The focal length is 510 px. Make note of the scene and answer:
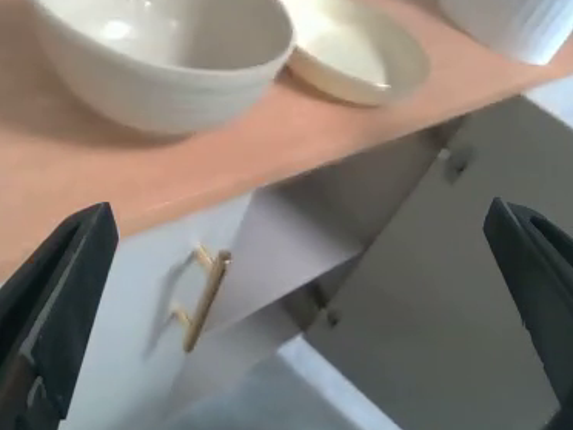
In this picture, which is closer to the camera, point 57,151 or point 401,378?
point 57,151

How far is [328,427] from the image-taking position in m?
1.022

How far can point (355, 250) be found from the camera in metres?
0.801

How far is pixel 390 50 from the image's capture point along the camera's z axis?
0.463 m

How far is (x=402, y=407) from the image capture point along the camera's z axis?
0.895m

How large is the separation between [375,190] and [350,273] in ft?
0.530

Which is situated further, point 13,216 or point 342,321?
point 342,321

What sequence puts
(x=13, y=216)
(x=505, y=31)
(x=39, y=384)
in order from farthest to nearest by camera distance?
(x=505, y=31) > (x=13, y=216) > (x=39, y=384)

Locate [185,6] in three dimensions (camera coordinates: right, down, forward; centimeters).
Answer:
(-6.4, -13.2, 32.2)

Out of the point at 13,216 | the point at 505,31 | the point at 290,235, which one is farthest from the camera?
the point at 290,235

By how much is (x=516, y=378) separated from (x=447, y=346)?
104 mm

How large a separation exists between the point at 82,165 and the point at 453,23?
1.619 ft

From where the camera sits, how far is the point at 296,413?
100.8 cm

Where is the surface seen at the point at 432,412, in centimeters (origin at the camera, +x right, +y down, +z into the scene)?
(25.1, 34.0, 85.8)

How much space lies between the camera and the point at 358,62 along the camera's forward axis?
0.447 meters

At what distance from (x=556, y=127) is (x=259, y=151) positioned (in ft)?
1.346

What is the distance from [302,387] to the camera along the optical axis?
3.429 ft

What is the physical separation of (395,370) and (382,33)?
1.978 feet

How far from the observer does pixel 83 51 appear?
0.740 feet

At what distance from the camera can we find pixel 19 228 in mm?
215

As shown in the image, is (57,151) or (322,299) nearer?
(57,151)

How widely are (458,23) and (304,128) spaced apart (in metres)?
0.338

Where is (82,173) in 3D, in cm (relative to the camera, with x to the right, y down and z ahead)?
(-10.3, -2.1, 25.0)
